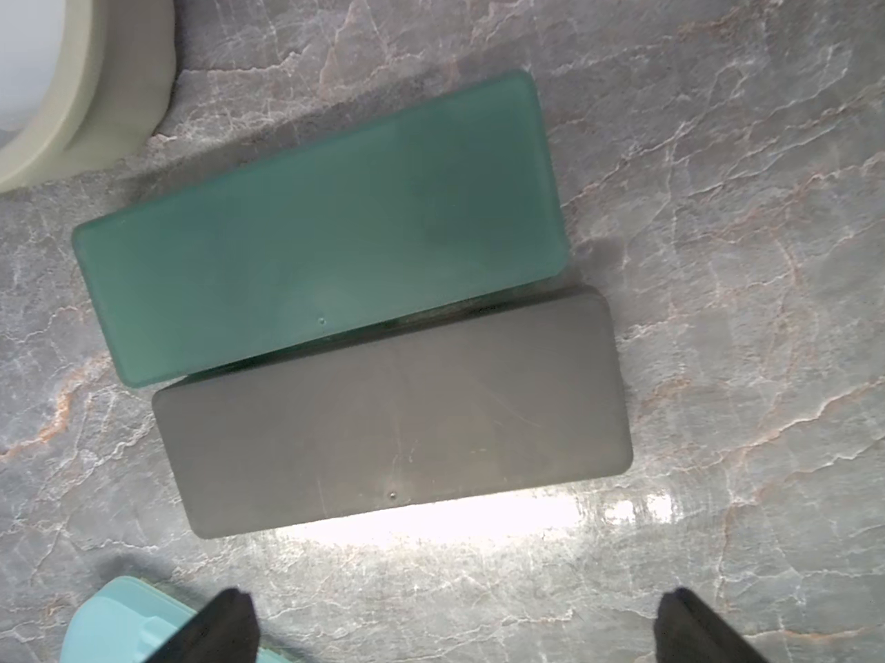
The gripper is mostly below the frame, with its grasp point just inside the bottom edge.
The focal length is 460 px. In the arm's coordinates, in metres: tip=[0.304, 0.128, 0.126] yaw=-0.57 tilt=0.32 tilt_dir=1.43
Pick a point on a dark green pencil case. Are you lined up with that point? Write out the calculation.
Dark green pencil case: at (320, 229)
Where the gripper would land: (481, 456)
Error right in the picture ≈ -0.062 m
Error up in the picture ≈ 0.080 m
Picture right, in the arm's axes = (cos(yaw), sin(yaw)) = (cos(-0.57), sin(-0.57)) = (0.842, -0.540)
Picture up, in the arm's axes = (-sin(yaw), cos(yaw)) = (0.540, 0.842)
Move = error right × picture right + error up × picture up = -0.062 × (0.842, -0.540) + 0.080 × (0.540, 0.842) = (-0.009, 0.101) m
Target = tip + move = (0.304, 0.128) + (-0.009, 0.101) = (0.295, 0.229) m
Distance to move = √((-0.009)² + 0.101²) = 0.101 m
Lined up (within 0.02 m)? 0.101 ≥ 0.02, so no
